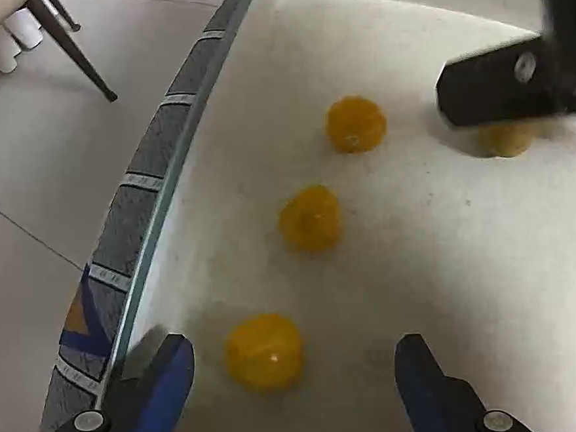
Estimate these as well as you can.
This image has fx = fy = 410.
- In the wrist camera image, does the cream tray seen at x=518, y=379 need to be moved right or left to be at the yellow-orange fruit seen at x=265, y=361?
- left
- Right or left? Which way must the tan fruit seen at x=504, y=139 be moved for it to appear horizontally centred in the photo?
- left
- Is the width of the yellow-orange fruit seen at x=265, y=361 small enough for fingers that open to 4 cm? Write 1 for yes and 0 for no.
- 1
- For reaching the yellow-orange fruit seen at x=265, y=361, does the tan fruit seen at x=504, y=139 go up or down in the picture?
- down
- On screen, must the cream tray seen at x=518, y=379 move down or up to reach the tan fruit seen at x=504, y=139?
- up
